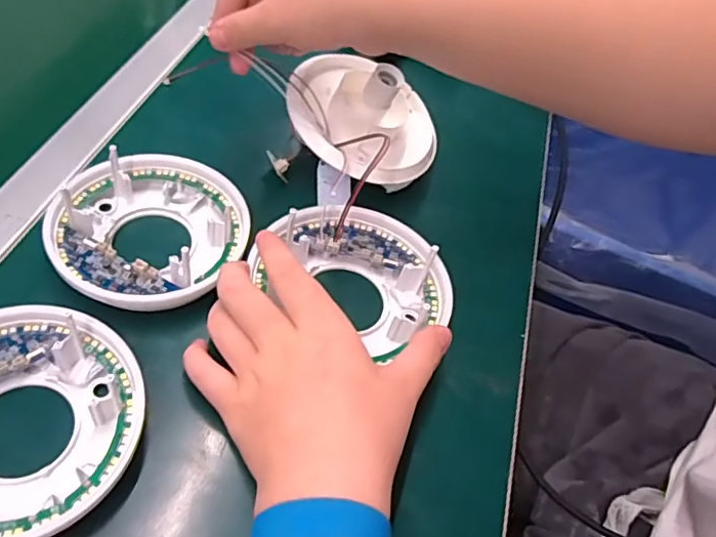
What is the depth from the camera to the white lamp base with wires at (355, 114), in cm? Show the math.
Opposite edges: (291, 123), (433, 123)
Physical size parallel to the image plane ≈ 10.7 cm
Size in the image = 433 - 291 = 142 px
Focal length ≈ 580 px
Depth = focal length × physical size / size in the image = 580 × 10.7 / 142 = 43.7 cm
